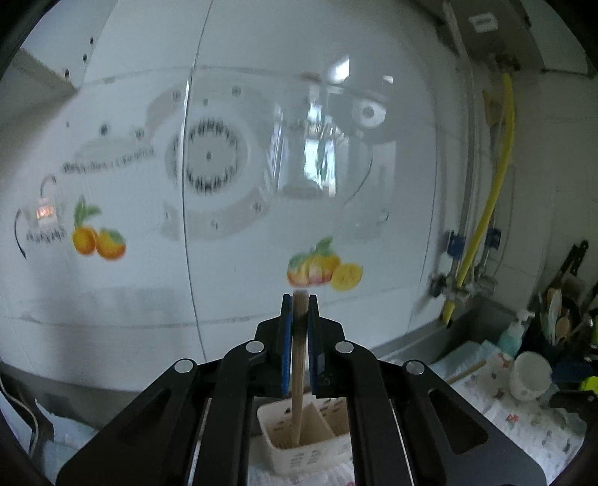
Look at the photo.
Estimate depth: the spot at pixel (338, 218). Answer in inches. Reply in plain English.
Its depth is about 9.7 in.
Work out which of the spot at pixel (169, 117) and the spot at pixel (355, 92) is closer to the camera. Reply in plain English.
The spot at pixel (169, 117) sits closer.
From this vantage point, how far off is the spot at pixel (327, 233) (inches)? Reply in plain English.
That's 9.6 in.
